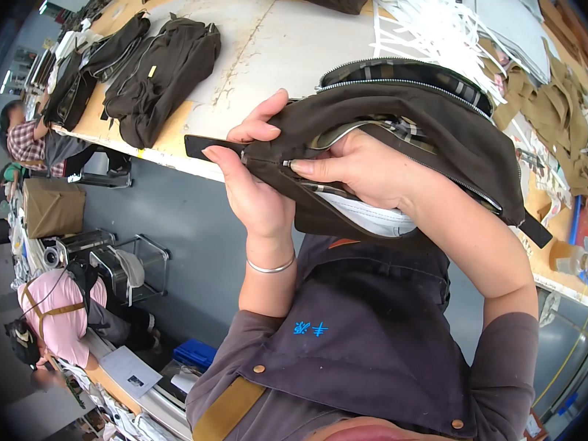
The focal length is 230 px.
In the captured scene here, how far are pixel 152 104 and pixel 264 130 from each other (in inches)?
13.36

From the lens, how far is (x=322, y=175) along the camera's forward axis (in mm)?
190

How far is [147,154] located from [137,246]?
1.313 metres

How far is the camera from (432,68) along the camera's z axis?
15.8 cm

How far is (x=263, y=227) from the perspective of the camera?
198mm

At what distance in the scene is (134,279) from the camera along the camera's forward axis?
1.001 metres

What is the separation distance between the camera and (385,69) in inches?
7.42

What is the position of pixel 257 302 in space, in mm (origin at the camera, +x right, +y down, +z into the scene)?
(-49, 112, 294)

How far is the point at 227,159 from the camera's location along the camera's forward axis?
0.554 ft

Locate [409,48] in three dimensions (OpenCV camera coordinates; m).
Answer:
(0.208, -0.309, 0.280)

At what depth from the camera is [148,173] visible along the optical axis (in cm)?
130.6

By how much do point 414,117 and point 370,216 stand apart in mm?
113

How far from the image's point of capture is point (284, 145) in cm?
17.8

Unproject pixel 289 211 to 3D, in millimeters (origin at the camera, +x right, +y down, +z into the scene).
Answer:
(-5, -9, 230)

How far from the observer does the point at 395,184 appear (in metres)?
0.171

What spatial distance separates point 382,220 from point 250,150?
0.513 ft

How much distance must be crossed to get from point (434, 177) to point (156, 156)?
477mm

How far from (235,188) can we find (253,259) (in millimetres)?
98
